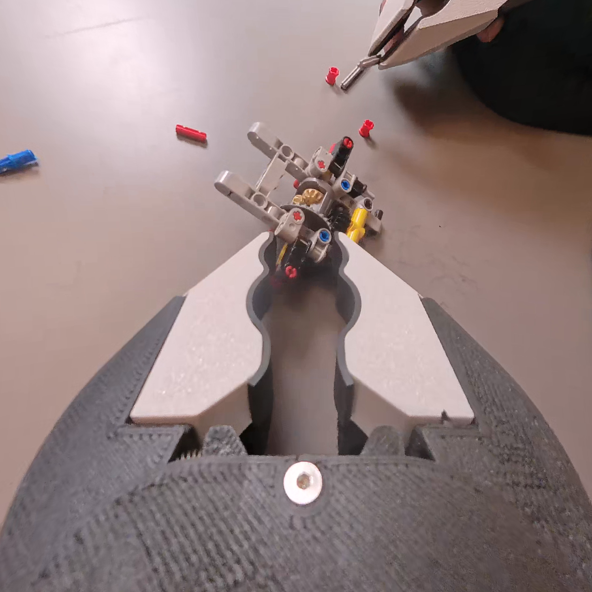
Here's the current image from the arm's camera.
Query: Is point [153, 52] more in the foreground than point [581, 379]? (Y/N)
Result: Y
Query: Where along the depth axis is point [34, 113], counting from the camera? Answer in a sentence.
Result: Its depth is about 14.5 cm.
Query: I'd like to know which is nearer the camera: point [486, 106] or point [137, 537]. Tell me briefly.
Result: Point [137, 537], it seems.
